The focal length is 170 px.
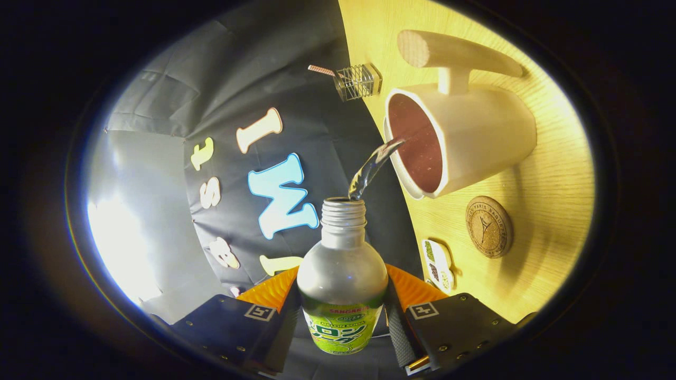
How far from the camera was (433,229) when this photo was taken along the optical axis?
0.299 m

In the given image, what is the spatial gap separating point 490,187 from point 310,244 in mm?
629

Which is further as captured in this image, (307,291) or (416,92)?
(307,291)

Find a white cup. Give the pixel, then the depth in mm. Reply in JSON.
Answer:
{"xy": [465, 140], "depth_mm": 51}

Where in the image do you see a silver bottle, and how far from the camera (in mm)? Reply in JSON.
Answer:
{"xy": [343, 279], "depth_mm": 90}

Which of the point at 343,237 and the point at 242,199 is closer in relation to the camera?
the point at 343,237

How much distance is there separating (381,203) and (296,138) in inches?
17.53

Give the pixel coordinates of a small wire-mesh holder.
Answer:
[360, 82]

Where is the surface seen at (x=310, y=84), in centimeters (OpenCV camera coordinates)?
(-15.3, -61.4, 64.5)

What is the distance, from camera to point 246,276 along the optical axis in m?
0.730

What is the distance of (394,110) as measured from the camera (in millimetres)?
90

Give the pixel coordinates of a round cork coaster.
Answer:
(489, 227)

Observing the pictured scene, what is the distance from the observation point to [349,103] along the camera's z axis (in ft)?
1.998

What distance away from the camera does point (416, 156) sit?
0.346ft

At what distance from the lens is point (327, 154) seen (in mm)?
625

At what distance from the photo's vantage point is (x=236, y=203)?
722mm

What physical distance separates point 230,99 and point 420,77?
1.046 meters

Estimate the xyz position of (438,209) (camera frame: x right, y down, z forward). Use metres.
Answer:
(0.158, 0.025, 0.253)

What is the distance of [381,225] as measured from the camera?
23.18 inches

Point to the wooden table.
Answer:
(549,174)

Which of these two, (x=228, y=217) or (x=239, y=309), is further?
(x=228, y=217)

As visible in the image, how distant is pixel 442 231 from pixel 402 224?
0.321 metres

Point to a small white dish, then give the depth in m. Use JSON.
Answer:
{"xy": [439, 265], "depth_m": 0.283}
